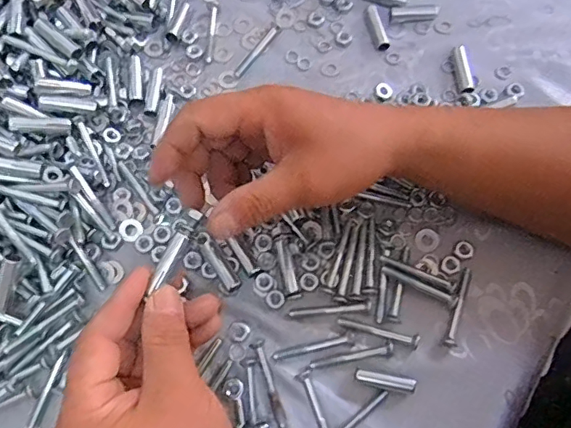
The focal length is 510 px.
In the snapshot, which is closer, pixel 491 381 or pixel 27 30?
pixel 491 381

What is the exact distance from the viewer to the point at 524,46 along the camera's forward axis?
1.371ft

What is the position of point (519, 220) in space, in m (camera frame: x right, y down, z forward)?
(0.163, 0.005, 0.347)

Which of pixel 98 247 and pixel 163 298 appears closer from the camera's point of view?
pixel 163 298

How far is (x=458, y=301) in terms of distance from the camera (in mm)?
344

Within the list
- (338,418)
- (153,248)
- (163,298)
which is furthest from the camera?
(153,248)

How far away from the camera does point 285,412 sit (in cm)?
33.2

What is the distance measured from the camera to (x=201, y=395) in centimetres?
25.7

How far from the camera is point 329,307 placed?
0.35 metres

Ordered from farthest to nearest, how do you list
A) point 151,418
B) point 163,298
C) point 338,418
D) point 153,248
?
point 153,248, point 338,418, point 163,298, point 151,418

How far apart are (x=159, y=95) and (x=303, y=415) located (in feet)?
0.85

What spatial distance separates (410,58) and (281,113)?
0.18 metres

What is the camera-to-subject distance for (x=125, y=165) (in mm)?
387

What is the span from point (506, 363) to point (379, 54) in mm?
255

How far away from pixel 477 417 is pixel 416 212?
144 millimetres

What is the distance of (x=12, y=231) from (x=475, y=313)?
0.32 m

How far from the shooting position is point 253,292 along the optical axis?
35.6cm

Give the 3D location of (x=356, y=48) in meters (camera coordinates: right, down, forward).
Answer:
(0.059, -0.137, 0.419)

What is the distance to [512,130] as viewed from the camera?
11.99 inches

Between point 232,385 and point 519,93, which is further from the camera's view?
point 519,93

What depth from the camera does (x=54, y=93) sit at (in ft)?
1.24

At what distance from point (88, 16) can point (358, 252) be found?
273 mm

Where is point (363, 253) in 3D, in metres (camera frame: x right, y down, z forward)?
(0.056, 0.028, 0.360)
